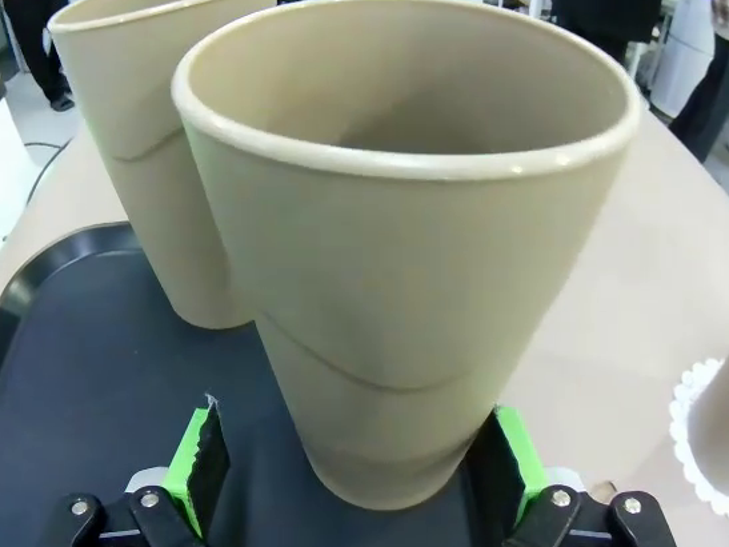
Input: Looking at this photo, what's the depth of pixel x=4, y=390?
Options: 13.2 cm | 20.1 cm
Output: 20.1 cm
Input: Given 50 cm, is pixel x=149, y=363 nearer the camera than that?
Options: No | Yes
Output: Yes
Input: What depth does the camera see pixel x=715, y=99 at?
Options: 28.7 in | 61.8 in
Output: 61.8 in
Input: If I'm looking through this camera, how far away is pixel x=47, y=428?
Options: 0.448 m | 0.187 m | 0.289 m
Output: 0.187 m
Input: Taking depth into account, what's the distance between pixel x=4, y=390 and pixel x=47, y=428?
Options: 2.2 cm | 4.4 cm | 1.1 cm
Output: 4.4 cm
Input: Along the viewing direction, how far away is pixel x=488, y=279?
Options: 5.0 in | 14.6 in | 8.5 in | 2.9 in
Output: 2.9 in
